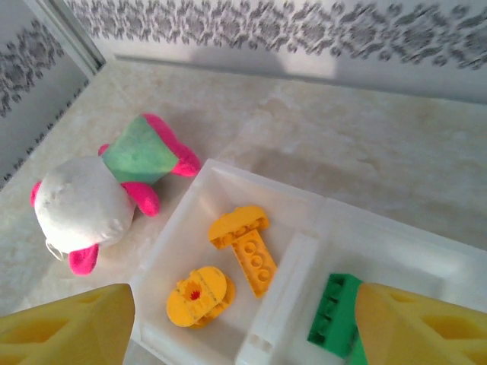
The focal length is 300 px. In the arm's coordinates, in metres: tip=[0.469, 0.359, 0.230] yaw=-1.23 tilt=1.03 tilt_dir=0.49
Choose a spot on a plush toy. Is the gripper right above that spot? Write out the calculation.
Plush toy: at (84, 206)
Spot straight below the gripper: (301, 346)
Offset right in the picture ≈ -0.206 m
Offset up in the picture ≈ 0.131 m
Picture right, in the arm's axes = (cos(yaw), sin(yaw)) = (cos(-1.23), sin(-1.23)) = (0.334, -0.942)
Picture up, in the arm's axes = (-sin(yaw), cos(yaw)) = (0.942, 0.334)
Move = offset right × picture right + offset up × picture up = -0.206 × (0.334, -0.942) + 0.131 × (0.942, 0.334) = (0.055, 0.238) m
Goal = tip + move = (0.469, 0.359) + (0.055, 0.238) = (0.524, 0.597) m
Distance to move = √(0.055² + 0.238²) = 0.244 m
Lined up (within 0.02 m)? 0.244 ≥ 0.02, so no
